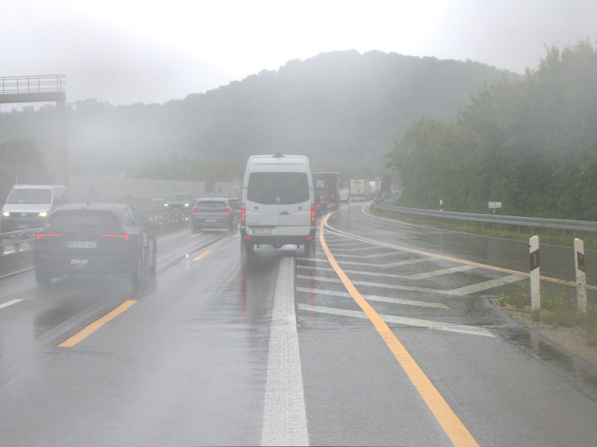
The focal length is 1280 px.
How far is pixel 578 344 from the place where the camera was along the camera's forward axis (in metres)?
13.7

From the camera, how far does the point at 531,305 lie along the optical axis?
18.7 meters

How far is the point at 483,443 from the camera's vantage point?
7.96 m

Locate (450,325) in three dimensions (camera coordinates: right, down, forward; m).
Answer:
(1.85, 1.23, 15.56)

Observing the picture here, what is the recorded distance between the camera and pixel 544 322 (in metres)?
16.1

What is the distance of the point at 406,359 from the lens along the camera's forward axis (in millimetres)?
12333

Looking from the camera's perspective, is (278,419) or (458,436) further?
(278,419)

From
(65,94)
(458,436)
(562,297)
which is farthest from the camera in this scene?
(65,94)

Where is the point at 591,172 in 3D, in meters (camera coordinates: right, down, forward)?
(11.95, -2.07, 52.12)

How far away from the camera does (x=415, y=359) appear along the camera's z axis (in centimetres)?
1219

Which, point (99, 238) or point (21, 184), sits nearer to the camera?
point (99, 238)

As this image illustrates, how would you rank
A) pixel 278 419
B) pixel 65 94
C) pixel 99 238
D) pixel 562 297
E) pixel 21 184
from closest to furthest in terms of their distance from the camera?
pixel 278 419 < pixel 562 297 < pixel 99 238 < pixel 21 184 < pixel 65 94

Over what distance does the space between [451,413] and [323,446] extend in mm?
1478

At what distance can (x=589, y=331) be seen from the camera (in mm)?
15439

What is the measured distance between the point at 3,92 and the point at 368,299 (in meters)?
60.5

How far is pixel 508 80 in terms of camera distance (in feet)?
222

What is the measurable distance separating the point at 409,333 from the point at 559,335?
1701mm

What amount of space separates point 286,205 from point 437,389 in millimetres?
22063

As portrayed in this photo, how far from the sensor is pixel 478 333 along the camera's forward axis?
14550 mm

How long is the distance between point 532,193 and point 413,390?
53.4 metres

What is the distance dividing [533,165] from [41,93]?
3075cm

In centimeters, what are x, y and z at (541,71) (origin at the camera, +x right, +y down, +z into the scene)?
(1103, -689, 5815)

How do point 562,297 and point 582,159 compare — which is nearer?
point 562,297
